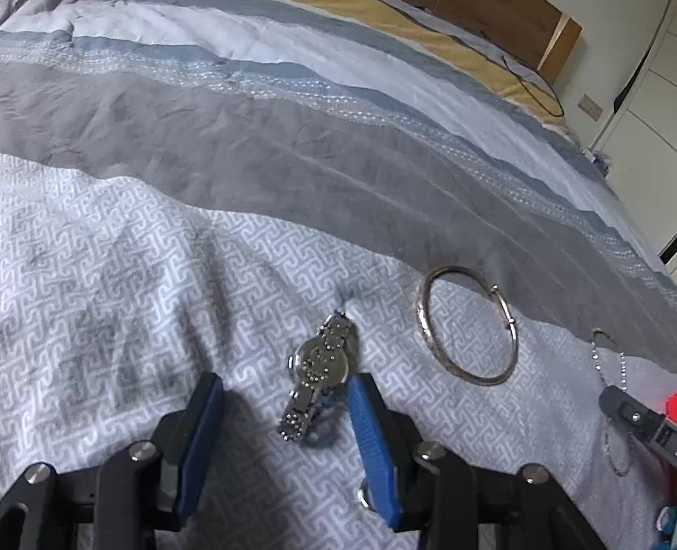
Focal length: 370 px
Q: What is the distance between the camera and the surface at x=384, y=157, in centimeters? Digits only.
A: 25.2
Q: What is the distance between the camera and the surface at x=99, y=140, in centimeters? Digits only.
A: 17.4
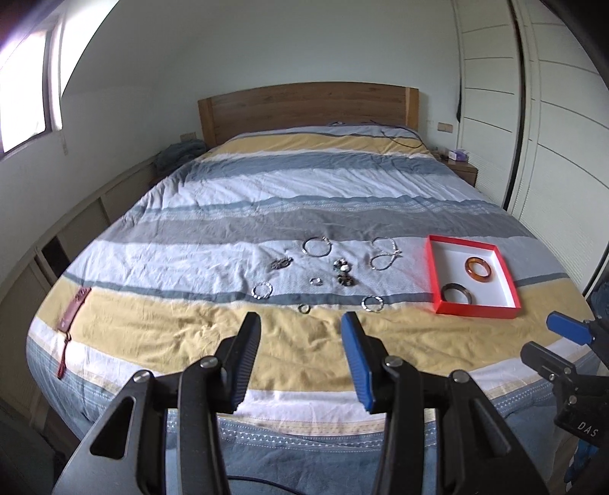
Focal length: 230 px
Q: What is the distance between the camera and the surface at x=169, y=123, in centimeters? Digits only.
A: 167.4
Q: What is the distance between the camera and the surface at x=274, y=102, in centimeters? Digits only.
A: 157.8
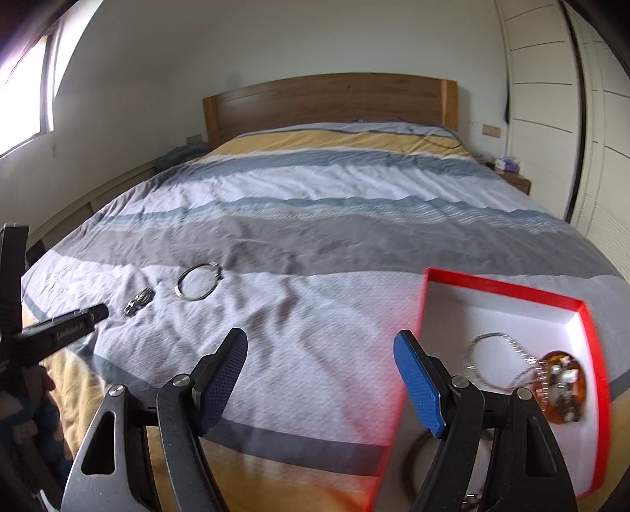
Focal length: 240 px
Q: What is the distance between the camera and the surface at x=230, y=407, in centimeters? Digits only.
A: 16.0
Q: What is the distance between the camera and the surface at x=146, y=125, in centimeters? Digits only.
A: 130.3
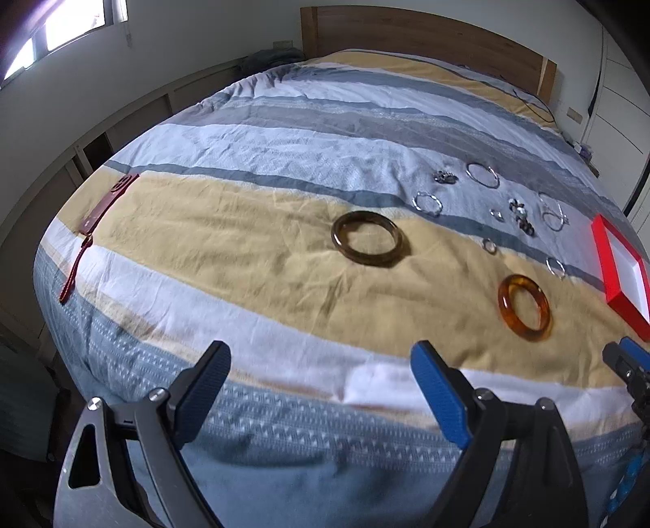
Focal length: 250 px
Q: What is the distance between the camera and the surface at x=325, y=172, in centimeters? Digits only.
A: 33.0
Q: What is the distance between the camera and the surface at x=126, y=345, in centimeters? Digits only.
A: 17.3
